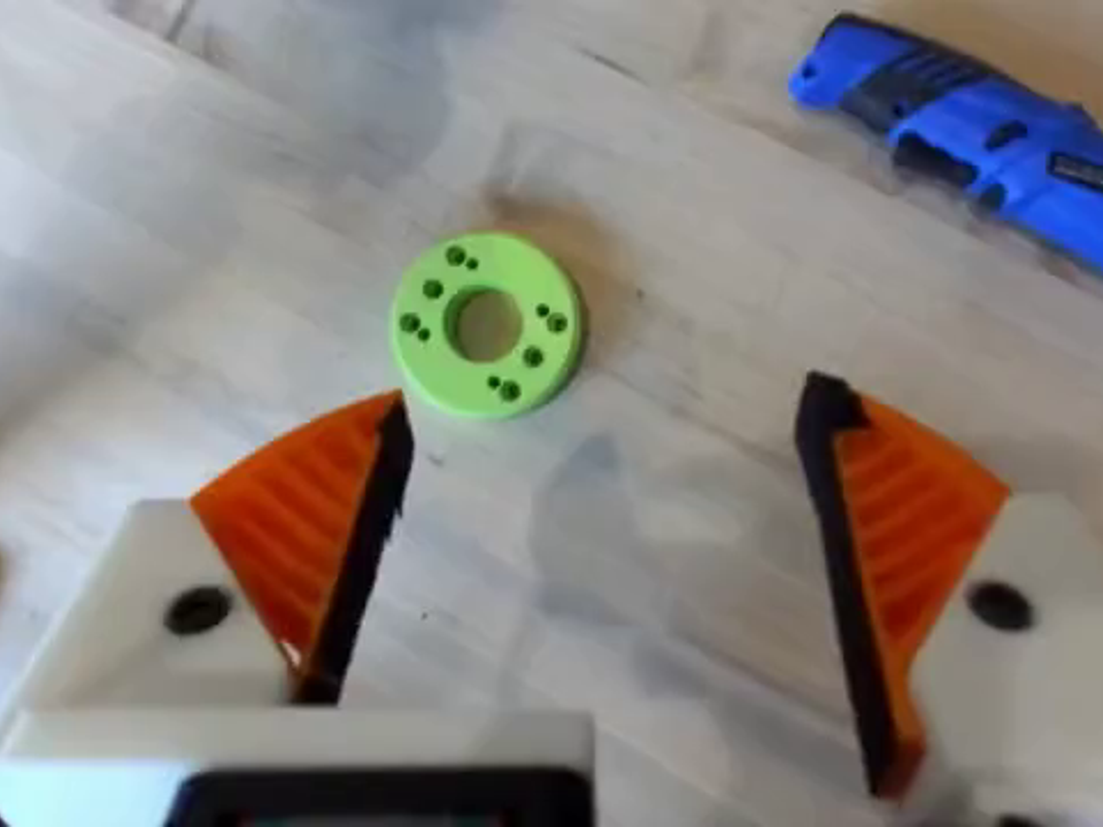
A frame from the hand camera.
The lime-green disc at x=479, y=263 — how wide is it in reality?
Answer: 3.7 inches
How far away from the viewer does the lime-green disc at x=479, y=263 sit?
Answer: 15.8 inches
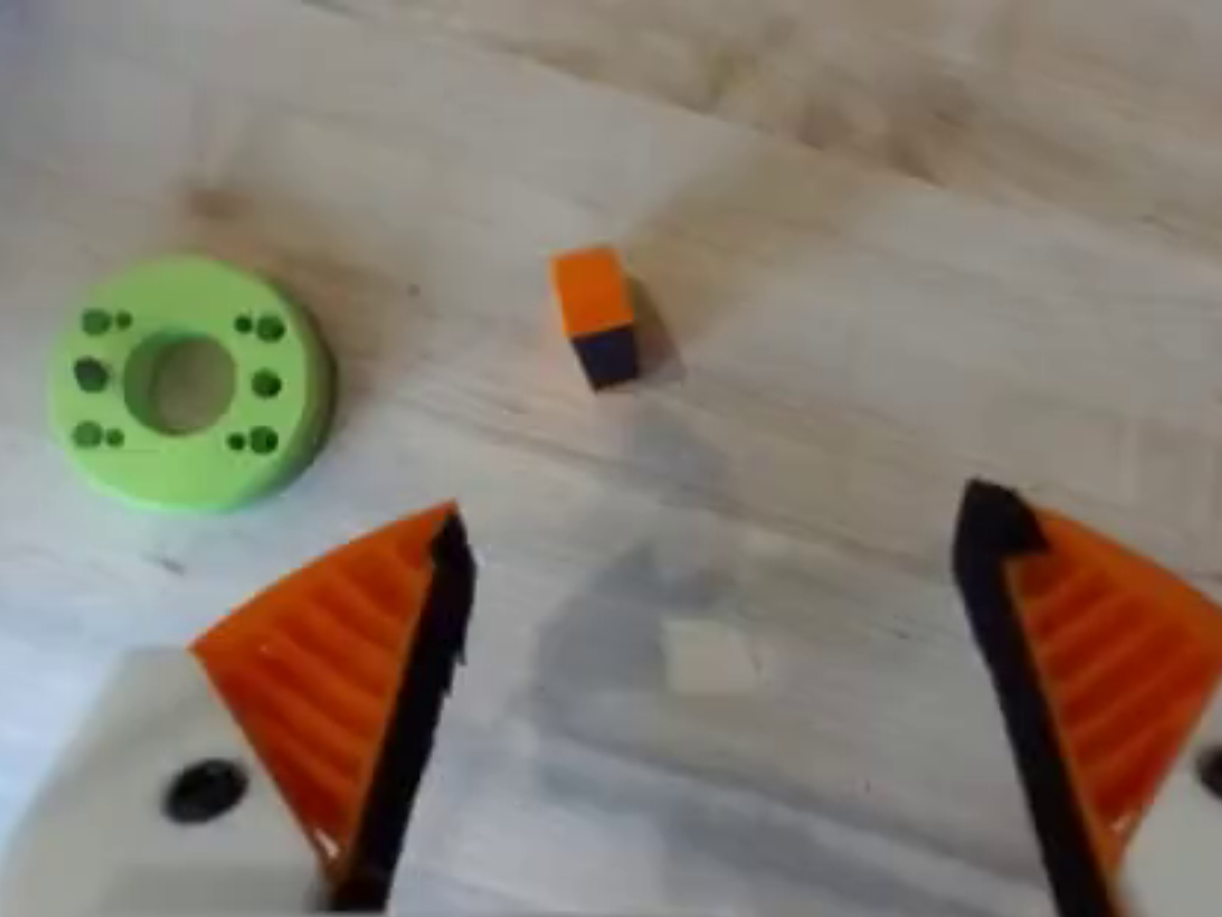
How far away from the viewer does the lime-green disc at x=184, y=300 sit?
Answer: 14.8 inches
